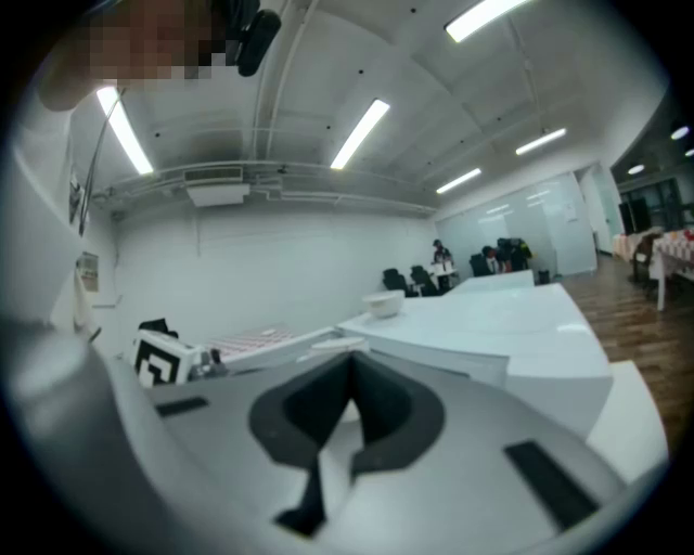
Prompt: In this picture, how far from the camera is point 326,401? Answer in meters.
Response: 0.08 m

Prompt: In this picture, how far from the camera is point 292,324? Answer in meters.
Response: 2.77 m

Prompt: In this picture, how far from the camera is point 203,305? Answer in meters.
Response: 2.14 m

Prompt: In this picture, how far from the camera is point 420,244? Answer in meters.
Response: 4.75 m

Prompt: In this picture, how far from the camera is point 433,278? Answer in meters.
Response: 3.57 m

